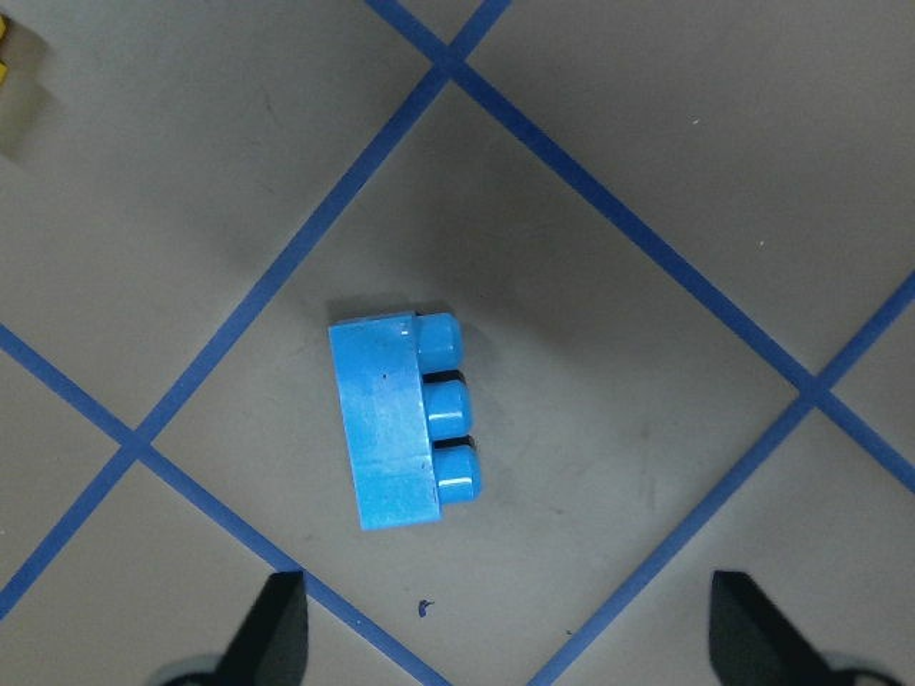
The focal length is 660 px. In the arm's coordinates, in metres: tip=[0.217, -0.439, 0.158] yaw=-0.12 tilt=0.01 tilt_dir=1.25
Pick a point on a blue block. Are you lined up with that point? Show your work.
Blue block: pixel (398, 413)
Going straight down, the gripper lands at: (488, 427)
Error right in the picture ≈ -0.041 m
Error up in the picture ≈ 0.014 m
Picture right, in the arm's axes = (cos(yaw), sin(yaw)) = (cos(-0.12), sin(-0.12)) = (0.993, -0.120)
Picture up, in the arm's axes = (-sin(yaw), cos(yaw)) = (0.120, 0.993)
Move = error right × picture right + error up × picture up = -0.041 × (0.993, -0.120) + 0.014 × (0.120, 0.993) = (-0.039, 0.019) m
New position = tip + move = (0.217, -0.439) + (-0.039, 0.019) = (0.178, -0.420) m
Distance to move = √((-0.039)² + 0.019²) = 0.043 m
Lined up (within 0.02 m)? 0.043 ≥ 0.02, so no
